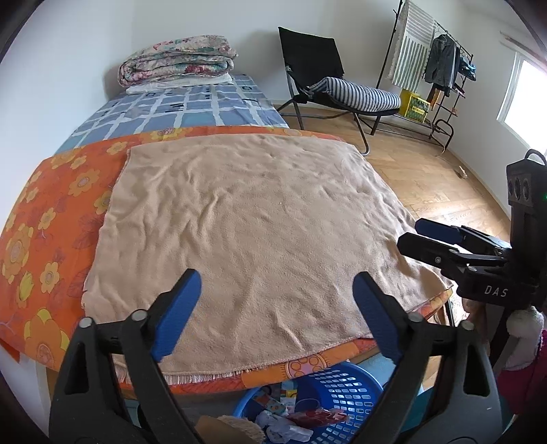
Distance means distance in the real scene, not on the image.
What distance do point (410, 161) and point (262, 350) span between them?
1.799 meters

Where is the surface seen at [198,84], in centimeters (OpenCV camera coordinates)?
(-46.3, -79.8, 103.9)

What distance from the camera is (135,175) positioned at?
37.3 cm

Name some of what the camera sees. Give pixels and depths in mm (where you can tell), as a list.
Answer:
- beige towel (256, 205): 371 mm
- black chair (318, 75)
- blue plastic basket (342, 386): 302 mm
- blue checked sheet (178, 109): 733 mm
- folded quilt (178, 58): 874 mm
- clothes rack (441, 68)

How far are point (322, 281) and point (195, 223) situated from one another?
0.700 ft

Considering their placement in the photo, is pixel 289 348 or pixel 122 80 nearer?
pixel 289 348

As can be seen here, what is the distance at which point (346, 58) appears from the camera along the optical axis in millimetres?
1418

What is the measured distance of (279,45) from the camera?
1.334 meters

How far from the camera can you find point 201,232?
12.24 inches

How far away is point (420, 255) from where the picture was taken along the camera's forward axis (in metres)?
0.131

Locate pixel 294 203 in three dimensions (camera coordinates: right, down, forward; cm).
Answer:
(3.7, -2.4, 39.0)

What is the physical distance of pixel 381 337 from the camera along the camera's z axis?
7.3 cm

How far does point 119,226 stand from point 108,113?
0.878 metres

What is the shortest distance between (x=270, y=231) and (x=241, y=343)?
0.581 feet

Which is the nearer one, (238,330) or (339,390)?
(238,330)

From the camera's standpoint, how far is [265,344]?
8.76 inches

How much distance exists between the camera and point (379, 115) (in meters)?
1.024

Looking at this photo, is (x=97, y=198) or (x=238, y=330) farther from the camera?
(x=97, y=198)
